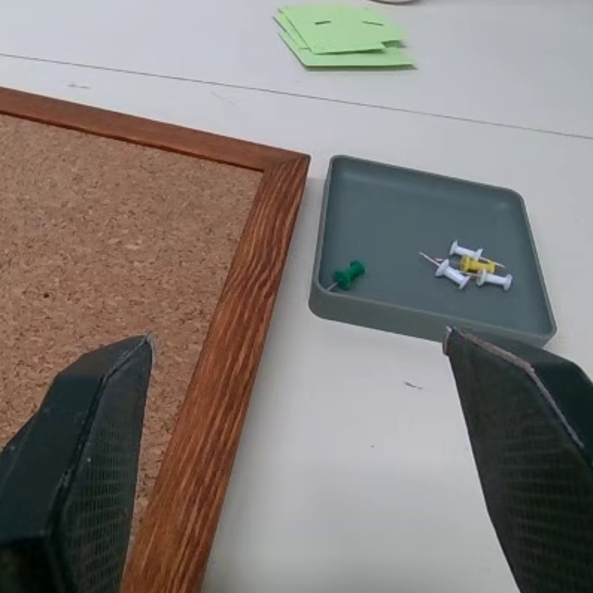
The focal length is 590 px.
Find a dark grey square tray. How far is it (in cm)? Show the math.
Position in the image: (401, 209)
Opposite edges: (317, 233), (542, 278)
Size in the image = sqrt((542 - 317)**2 + (278 - 233)**2) = 229 px
Real size ~ 9.4 cm
Depth = focal length * real size / size in the image = 590 * 9.4 / 229 = 24.2 cm
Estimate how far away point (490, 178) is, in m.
0.304
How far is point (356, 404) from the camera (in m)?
0.191
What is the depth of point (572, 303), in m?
0.244
